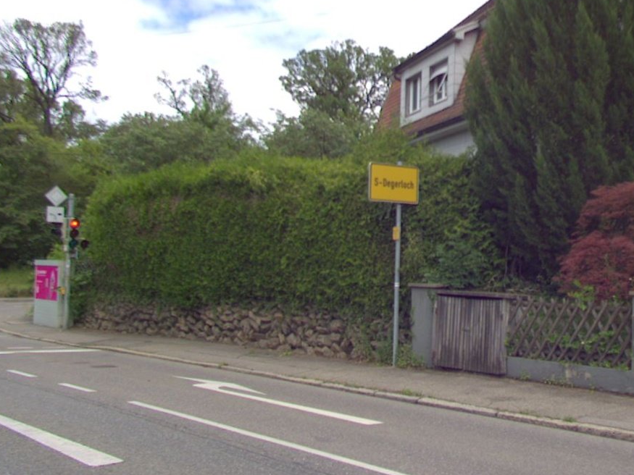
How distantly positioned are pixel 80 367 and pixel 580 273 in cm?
826

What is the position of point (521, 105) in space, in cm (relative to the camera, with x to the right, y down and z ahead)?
(315, -199, 1082)

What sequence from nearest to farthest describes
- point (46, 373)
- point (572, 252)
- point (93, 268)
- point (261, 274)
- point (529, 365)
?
point (529, 365)
point (572, 252)
point (46, 373)
point (261, 274)
point (93, 268)

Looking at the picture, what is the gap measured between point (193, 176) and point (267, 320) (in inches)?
155

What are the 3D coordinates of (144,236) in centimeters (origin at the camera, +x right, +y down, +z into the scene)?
(-398, -1, 1789)

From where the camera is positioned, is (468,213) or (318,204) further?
(318,204)

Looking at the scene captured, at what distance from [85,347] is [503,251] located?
10.0m

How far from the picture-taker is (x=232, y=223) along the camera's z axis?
50.0 feet

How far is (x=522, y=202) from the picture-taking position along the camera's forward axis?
10837mm

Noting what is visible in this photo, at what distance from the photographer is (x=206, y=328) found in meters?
16.8

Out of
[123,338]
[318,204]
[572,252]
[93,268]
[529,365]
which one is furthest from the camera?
[93,268]

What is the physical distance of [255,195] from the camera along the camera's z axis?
579 inches

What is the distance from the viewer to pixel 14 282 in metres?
44.6

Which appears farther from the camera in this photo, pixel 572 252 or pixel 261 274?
pixel 261 274

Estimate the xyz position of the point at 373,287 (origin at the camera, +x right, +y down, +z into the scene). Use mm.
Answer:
(992, 846, 12409)

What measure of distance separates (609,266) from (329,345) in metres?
5.62

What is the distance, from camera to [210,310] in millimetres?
16705

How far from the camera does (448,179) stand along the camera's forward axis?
39.9 feet

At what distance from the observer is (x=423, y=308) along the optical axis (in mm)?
11496

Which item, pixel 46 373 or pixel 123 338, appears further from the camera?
pixel 123 338

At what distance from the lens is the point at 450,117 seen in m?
18.6

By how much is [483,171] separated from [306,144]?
10982 millimetres

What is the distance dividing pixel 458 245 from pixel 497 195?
101 centimetres
